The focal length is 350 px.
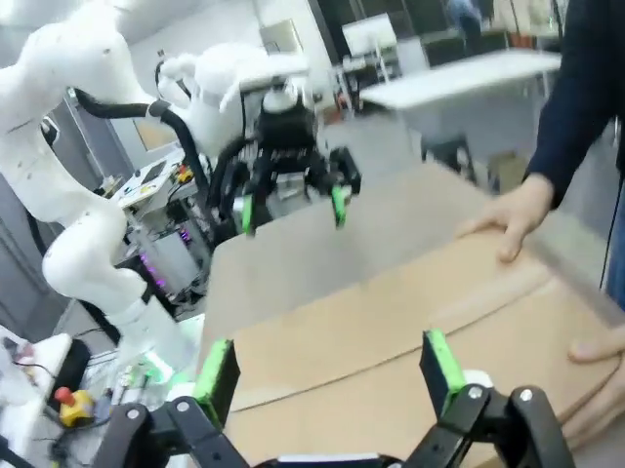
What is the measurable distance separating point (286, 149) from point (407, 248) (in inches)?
11.34

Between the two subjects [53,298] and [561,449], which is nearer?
[561,449]

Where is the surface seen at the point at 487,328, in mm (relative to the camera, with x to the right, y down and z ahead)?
(149, 76, 280)

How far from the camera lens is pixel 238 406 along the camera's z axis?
0.29 m

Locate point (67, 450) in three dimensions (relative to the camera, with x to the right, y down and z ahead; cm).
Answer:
(-56.0, 47.1, 55.2)

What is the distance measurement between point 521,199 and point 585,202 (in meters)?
1.92

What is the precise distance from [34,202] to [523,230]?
0.75m

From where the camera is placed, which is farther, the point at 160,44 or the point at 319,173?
the point at 160,44

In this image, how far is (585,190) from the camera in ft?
5.83

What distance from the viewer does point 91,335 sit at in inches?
88.95

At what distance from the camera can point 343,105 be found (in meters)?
4.64

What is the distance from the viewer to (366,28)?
13.517 feet

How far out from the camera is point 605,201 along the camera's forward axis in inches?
64.34

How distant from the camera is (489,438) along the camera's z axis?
0.09 metres

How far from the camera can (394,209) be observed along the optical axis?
2.309 ft

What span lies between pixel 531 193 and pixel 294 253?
0.45 meters

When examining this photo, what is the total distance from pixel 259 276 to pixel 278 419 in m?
0.41

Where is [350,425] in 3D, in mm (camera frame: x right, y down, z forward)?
(26, 145, 253)

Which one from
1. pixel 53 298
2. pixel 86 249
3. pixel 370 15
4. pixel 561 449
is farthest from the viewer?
pixel 370 15

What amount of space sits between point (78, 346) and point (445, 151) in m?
2.22

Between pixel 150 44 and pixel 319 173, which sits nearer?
pixel 319 173

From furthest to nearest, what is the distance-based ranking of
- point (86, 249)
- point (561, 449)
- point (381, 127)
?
1. point (381, 127)
2. point (86, 249)
3. point (561, 449)

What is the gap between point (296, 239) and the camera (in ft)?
2.44
